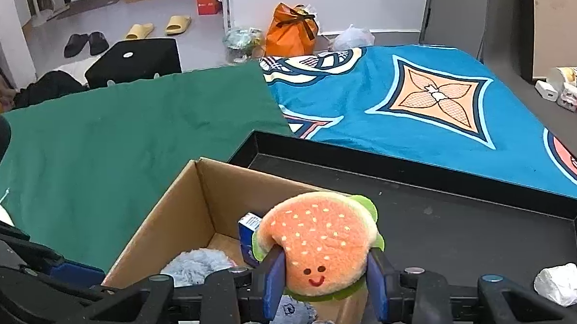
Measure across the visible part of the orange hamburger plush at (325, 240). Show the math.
Real size ≈ 4.2 cm
Endpoints: (292, 198), (357, 281)
Apparent size = sqrt((357 - 292)^2 + (281 - 198)^2) = 105 px
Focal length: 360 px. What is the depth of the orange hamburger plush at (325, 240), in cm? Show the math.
Distance = focal length * real size / apparent size = 360 * 4.2 / 105 = 14.4 cm
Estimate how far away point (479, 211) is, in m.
0.376
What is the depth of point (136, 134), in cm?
46.6
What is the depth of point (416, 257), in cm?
33.6
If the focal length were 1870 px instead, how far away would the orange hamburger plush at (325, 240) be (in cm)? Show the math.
Distance = focal length * real size / apparent size = 1870 * 4.2 / 105 = 74.8 cm
